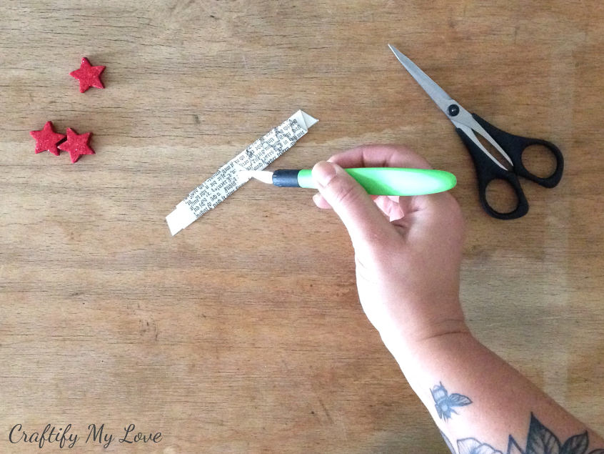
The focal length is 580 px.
Q1. From this vantage point, how far off is the red foam star seen at [76, 144]? Round it. Tell me briefly.
A1. Around 46 cm.

Q2. From the spot at pixel [440, 79], how far is the scissors seen at [494, 139]? Round it. Tell me briefly.
A2. Roughly 6 cm.

Q3. Let me know the depth of the spot at pixel [440, 79]. Round it. Tell me briefly.
A3. Roughly 47 cm.

Q4. Can you tell how far the spot at pixel [381, 89] is from the camera? Round it. Tell me briefly.
A4. The depth is 47 cm.

Q5. How far do you reckon the red foam star seen at [76, 144] is from the spot at pixel [588, 43]? Round it. Tell me briefly.
A5. About 42 cm, straight-line.

Q6. Depth of the scissors from the viewer? Round it. Tell me briefly.
A6. That's 46 cm.

Q7. Depth estimate for the spot at pixel [514, 340], please. Round it. Tell me briefly.
A7. I'd say 46 cm.

